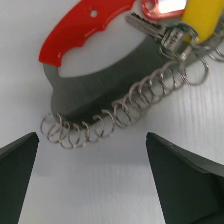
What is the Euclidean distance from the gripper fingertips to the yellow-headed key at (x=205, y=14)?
116 millimeters
